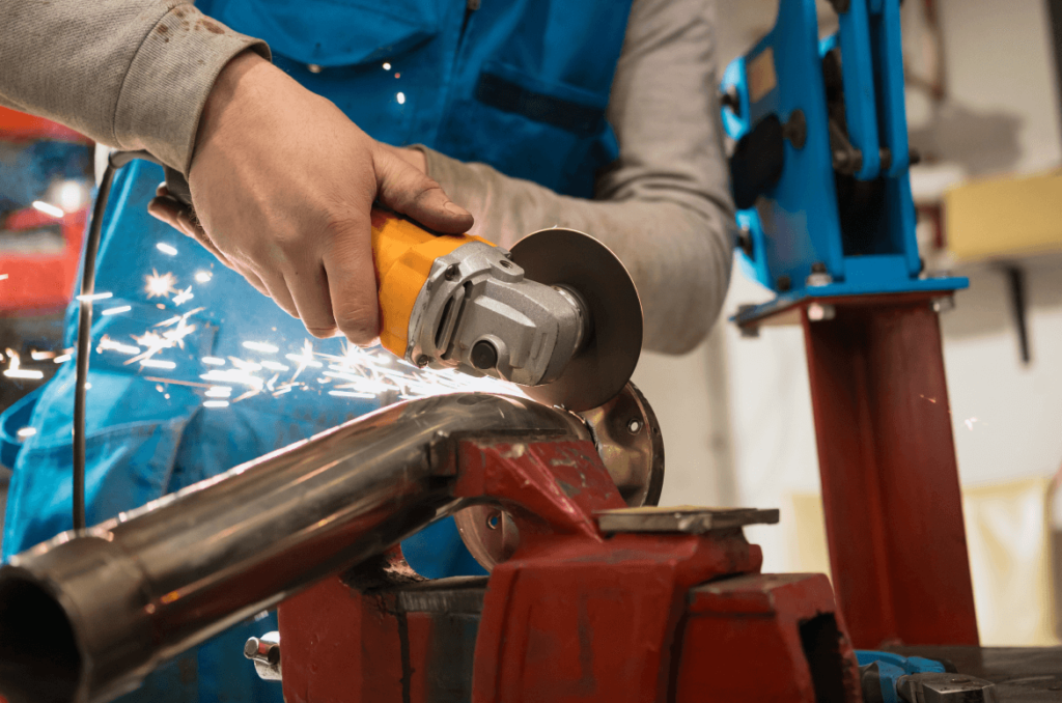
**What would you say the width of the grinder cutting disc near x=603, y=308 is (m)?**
0.111 metres.

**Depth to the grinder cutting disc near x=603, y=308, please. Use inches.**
25.1 inches.

